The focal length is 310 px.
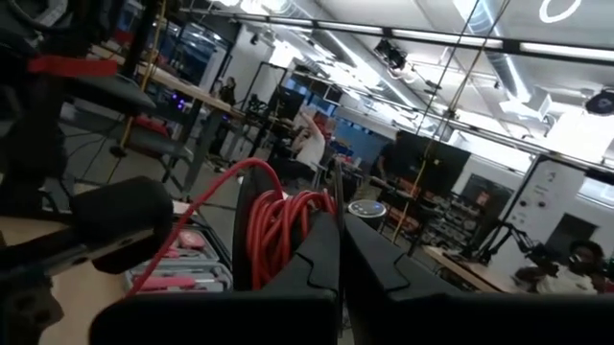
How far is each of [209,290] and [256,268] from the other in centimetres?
52.2

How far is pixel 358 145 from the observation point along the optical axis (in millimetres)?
5330

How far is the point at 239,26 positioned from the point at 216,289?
17.418ft

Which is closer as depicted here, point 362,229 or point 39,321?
point 362,229

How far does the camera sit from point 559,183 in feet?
12.078

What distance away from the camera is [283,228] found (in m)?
0.112

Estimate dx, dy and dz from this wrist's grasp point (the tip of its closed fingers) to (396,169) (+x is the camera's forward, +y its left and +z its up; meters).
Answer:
(2.663, -0.763, 0.063)

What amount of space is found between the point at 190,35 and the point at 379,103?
3.189 meters

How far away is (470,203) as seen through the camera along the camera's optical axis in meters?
4.869

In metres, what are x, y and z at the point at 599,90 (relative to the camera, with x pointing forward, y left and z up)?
(3.435, -3.223, 0.933)

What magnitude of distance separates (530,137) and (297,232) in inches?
218.89

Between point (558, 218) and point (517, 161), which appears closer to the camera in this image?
point (558, 218)

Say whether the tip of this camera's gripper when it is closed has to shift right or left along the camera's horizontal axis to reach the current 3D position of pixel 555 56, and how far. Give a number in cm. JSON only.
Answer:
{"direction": "right", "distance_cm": 170.0}

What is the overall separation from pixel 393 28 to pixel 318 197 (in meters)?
3.405

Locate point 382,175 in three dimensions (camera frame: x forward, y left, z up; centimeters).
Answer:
(293.9, -68.4, -1.6)

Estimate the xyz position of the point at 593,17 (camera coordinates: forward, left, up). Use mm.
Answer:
(2419, -2218, 1226)

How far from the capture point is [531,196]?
3.781 meters

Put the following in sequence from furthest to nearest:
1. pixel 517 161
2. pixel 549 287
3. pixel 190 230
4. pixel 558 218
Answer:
pixel 517 161 > pixel 558 218 > pixel 549 287 > pixel 190 230

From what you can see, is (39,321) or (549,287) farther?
(549,287)

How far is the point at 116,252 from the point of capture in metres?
0.174

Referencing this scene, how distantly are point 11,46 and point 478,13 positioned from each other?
3.265m

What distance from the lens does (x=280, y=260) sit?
109mm

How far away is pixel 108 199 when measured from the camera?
152 millimetres

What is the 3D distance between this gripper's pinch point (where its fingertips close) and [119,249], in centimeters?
13.6

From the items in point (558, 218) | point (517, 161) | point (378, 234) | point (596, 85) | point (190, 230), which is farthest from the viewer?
point (517, 161)

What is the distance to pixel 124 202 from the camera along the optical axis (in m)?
0.155

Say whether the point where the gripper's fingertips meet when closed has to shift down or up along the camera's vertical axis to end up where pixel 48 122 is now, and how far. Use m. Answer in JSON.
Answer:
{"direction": "up", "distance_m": 0.104}
